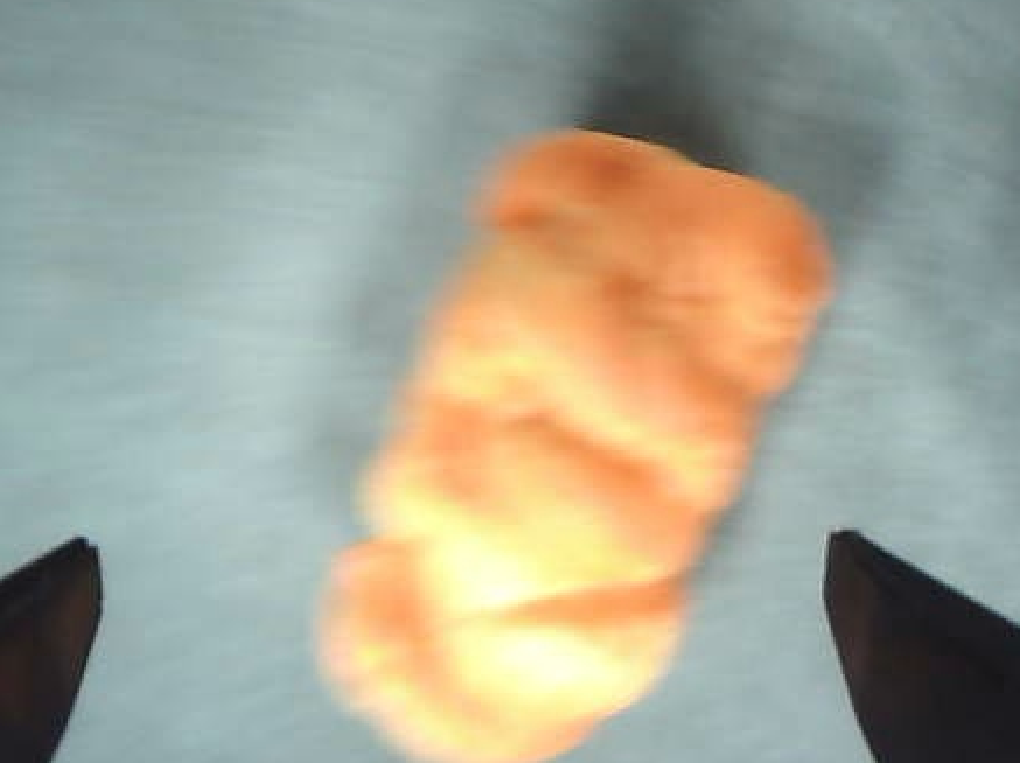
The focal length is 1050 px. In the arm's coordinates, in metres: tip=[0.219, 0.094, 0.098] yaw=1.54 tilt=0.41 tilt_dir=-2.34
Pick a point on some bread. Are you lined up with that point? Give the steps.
Bread: pixel (570, 446)
Where the gripper would land: (540, 493)
Gap right in the image ≈ 0.004 m
Gap up in the image ≈ 0.007 m
Image right, in the arm's axes = (cos(yaw), sin(yaw)) = (cos(1.54), sin(1.54)) = (0.031, 1.000)
Image up, in the arm's axes = (-sin(yaw), cos(yaw)) = (-1.000, 0.031)
Move = gap right · image right + gap up · image up = 0.004 · (0.031, 1.000) + 0.007 · (-1.000, 0.031) = (-0.007, 0.004) m
Goal = tip + move = (0.219, 0.094) + (-0.007, 0.004) = (0.212, 0.098) m
Length of the move = √((-0.007)² + 0.004²) = 0.008 m
Lined up (within 0.02 m)? 0.008 < 0.02, so yes
